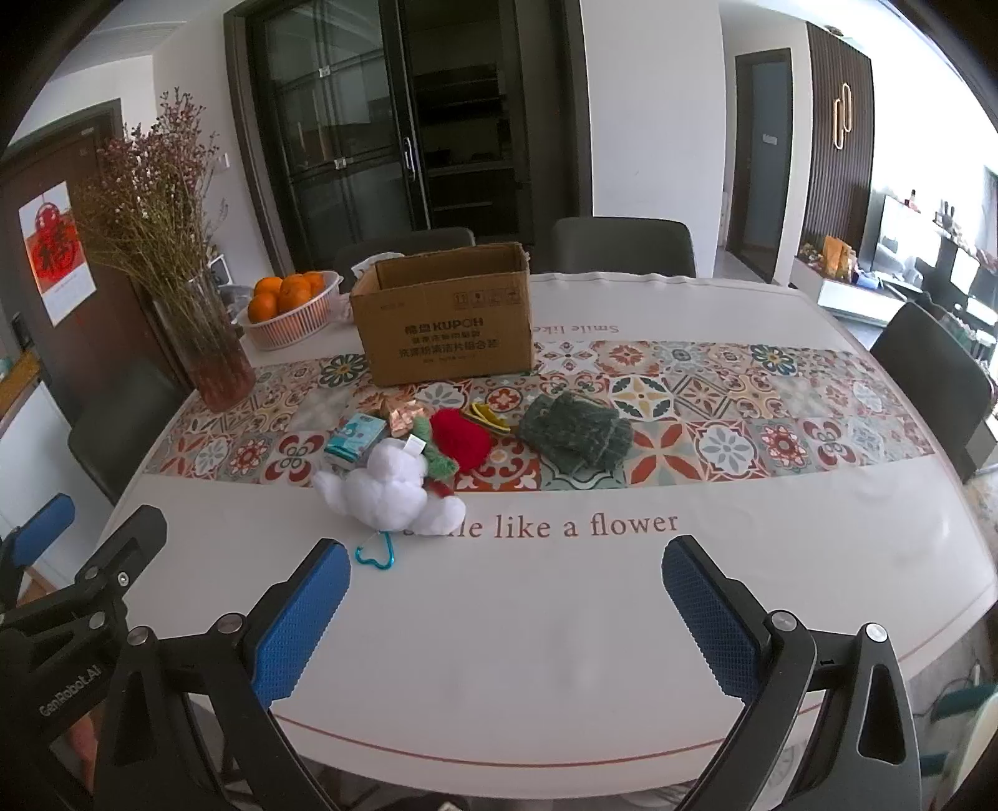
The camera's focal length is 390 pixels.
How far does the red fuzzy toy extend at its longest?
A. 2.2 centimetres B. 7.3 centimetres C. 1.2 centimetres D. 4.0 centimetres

B. 7.3 centimetres

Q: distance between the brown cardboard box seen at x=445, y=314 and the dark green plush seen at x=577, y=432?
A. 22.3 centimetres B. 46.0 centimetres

A. 22.3 centimetres

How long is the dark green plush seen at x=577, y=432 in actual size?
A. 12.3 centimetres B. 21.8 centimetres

A. 12.3 centimetres

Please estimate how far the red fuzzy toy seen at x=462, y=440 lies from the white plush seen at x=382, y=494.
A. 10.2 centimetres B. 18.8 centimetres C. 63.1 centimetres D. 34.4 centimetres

A. 10.2 centimetres

